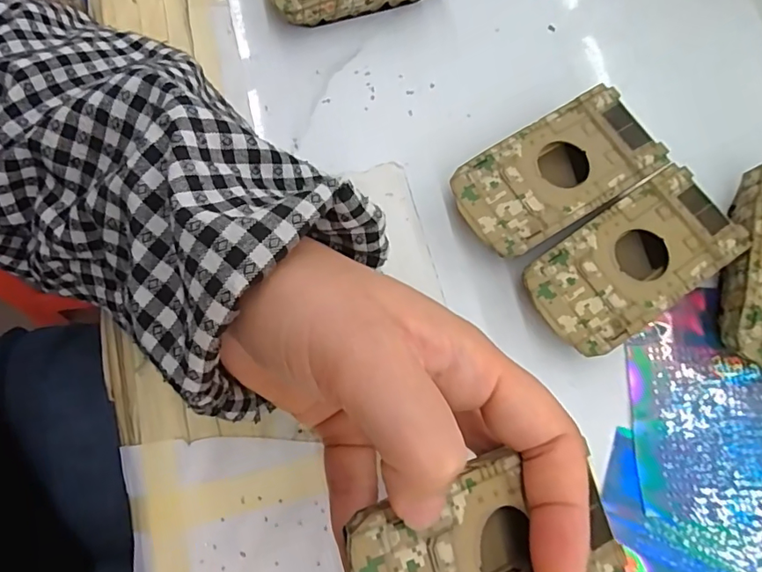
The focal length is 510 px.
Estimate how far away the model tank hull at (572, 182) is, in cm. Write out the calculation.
Opposite edges: (469, 227), (640, 125)
True size ≈ 9.8 cm
Apparent size = √((640 - 469)² + (227 - 125)²) = 199 px
Distance = focal length × true size / apparent size = 510 × 9.8 / 199 = 25.1 cm
